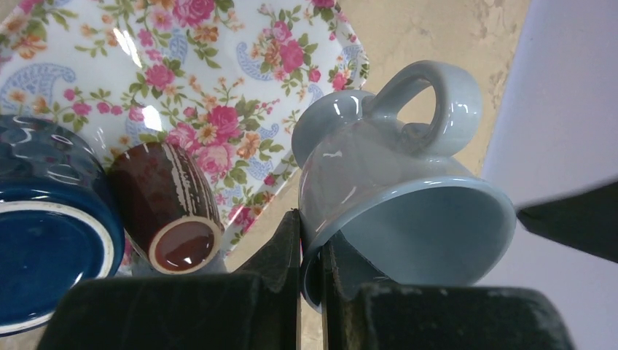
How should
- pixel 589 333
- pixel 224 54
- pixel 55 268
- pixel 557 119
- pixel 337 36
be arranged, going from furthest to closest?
pixel 589 333
pixel 557 119
pixel 337 36
pixel 224 54
pixel 55 268

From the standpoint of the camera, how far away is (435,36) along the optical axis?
1.207 ft

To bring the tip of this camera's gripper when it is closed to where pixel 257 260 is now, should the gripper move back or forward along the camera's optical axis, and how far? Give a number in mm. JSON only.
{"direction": "back", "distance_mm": 61}

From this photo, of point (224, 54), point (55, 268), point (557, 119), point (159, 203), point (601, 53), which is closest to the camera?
point (55, 268)

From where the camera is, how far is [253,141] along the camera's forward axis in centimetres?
28.2

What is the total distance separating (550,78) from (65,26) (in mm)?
609

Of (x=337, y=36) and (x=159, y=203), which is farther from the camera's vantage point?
(x=337, y=36)

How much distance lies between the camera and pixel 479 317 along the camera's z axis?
0.031m

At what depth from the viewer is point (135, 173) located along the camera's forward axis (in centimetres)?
20.3

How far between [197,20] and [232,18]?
0.082ft

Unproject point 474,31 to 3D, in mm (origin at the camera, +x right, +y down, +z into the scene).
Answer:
(207, -192, 407)

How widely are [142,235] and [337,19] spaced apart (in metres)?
0.224

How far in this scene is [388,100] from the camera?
129 millimetres

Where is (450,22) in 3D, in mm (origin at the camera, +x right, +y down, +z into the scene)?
(161, -186, 373)

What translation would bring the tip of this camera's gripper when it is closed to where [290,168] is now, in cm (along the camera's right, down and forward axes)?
(-2.2, -3.6, 15.9)

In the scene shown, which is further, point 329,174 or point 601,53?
point 601,53

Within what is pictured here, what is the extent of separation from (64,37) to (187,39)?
6.9cm

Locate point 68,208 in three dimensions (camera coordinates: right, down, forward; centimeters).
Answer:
(-10.9, 1.3, 13.8)

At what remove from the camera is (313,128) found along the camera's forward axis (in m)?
0.145

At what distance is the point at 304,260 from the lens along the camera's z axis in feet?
0.286

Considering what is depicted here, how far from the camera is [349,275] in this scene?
0.076 m

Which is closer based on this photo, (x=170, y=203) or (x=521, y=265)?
(x=170, y=203)

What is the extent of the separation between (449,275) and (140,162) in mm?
199

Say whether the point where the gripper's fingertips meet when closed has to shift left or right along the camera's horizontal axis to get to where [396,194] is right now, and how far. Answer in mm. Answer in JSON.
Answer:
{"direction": "right", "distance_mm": 27}

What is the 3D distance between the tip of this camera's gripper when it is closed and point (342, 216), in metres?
0.051

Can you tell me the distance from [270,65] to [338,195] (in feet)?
0.608

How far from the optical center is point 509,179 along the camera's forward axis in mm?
597
